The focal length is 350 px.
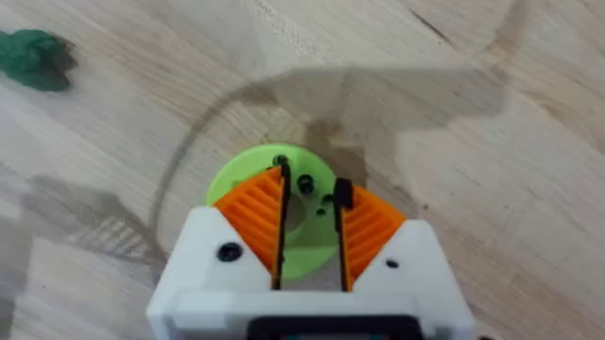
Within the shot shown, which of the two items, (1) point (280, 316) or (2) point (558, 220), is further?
(2) point (558, 220)

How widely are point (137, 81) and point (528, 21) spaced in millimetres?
244

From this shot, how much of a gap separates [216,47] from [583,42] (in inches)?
8.89

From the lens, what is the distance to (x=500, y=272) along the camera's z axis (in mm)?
239

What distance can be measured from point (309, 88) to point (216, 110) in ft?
0.201

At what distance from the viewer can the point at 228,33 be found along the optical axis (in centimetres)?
21.2

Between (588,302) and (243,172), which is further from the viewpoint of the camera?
(588,302)

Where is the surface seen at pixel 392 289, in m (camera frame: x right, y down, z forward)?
(0.030, 0.043, 0.119)

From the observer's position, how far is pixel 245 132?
0.223 m

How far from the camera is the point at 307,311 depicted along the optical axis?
106 millimetres

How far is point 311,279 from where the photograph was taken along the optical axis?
236 millimetres

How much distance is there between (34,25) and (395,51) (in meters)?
0.222

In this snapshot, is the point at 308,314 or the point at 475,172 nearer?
the point at 308,314

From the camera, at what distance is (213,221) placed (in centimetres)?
15.6

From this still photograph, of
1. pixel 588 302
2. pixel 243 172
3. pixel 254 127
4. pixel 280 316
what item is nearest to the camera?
pixel 280 316

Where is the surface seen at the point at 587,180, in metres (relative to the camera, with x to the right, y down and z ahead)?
(0.185, 0.011, 0.227)

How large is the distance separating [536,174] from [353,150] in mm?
122

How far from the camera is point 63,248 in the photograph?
23.7 centimetres

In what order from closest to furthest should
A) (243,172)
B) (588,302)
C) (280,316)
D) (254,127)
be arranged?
(280,316), (243,172), (254,127), (588,302)

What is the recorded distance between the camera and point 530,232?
234 millimetres

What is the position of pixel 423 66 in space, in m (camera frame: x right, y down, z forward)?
(0.073, -0.061, 0.215)

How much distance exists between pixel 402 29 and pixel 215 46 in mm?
115

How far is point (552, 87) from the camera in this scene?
0.217 meters
